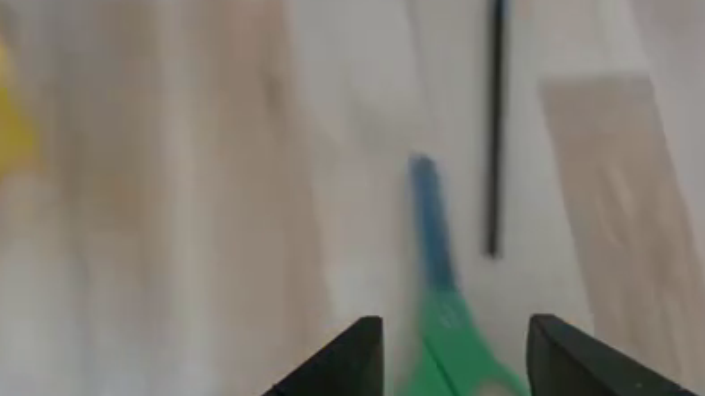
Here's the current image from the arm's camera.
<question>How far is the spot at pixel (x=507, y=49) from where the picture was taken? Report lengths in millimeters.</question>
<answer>The depth is 223 mm.</answer>
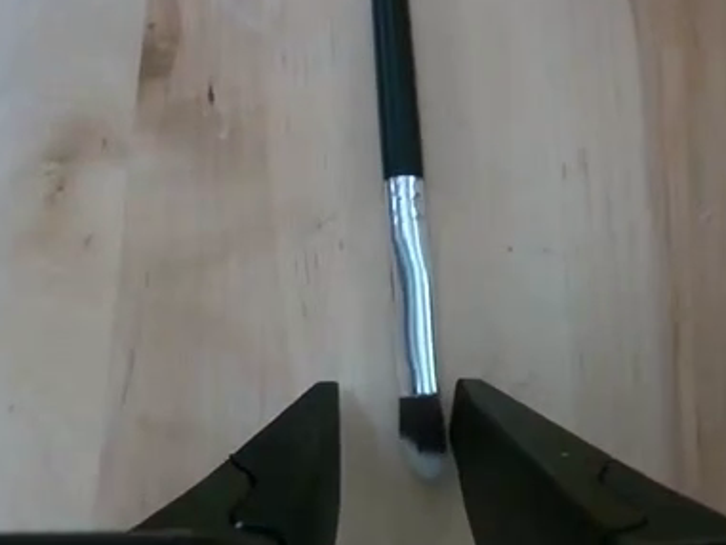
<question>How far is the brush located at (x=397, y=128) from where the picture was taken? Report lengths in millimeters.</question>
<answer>The depth is 120 mm.</answer>
